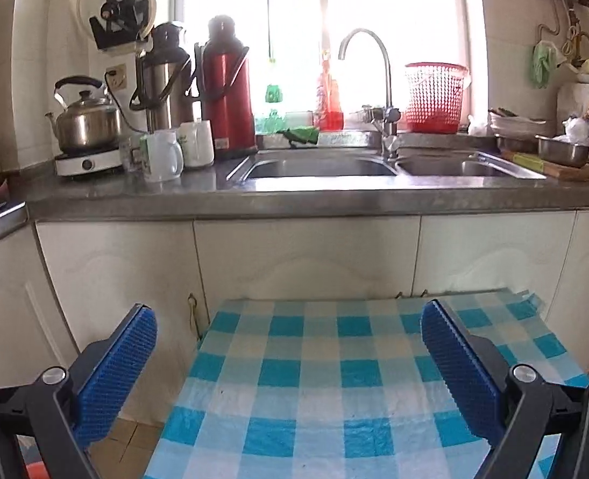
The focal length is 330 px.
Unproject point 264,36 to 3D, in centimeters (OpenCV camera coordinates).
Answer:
(-10.5, -71.2, 100.5)

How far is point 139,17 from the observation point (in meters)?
0.809

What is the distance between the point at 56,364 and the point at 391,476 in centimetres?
83.1

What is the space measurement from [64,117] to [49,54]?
1.263 feet

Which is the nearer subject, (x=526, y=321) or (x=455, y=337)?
(x=455, y=337)

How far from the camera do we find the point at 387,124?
0.858 metres

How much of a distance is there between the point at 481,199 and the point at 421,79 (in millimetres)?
552

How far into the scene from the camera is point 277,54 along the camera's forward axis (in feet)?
3.379

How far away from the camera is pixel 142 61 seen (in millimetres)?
742

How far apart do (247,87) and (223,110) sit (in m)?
0.095

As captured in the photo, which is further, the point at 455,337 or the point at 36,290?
the point at 36,290

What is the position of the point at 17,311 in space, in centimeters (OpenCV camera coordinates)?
(-60.9, 17.6, 52.7)

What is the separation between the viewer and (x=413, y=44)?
0.995 meters

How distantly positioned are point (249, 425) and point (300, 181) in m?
0.395

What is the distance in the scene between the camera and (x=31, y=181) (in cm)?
76.9

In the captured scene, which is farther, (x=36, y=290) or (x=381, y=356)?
(x=36, y=290)

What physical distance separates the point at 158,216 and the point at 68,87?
1.862 ft

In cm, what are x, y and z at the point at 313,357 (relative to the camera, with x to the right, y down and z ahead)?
(2.8, 17.5, 46.8)

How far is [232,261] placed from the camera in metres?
0.595

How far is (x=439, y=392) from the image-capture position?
376 millimetres

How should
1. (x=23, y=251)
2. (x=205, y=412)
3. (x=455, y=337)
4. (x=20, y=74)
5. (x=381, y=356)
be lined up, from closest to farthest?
(x=455, y=337) → (x=205, y=412) → (x=381, y=356) → (x=23, y=251) → (x=20, y=74)

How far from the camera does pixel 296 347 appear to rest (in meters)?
0.491

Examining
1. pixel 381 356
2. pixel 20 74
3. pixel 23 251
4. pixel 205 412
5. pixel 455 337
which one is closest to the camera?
pixel 455 337
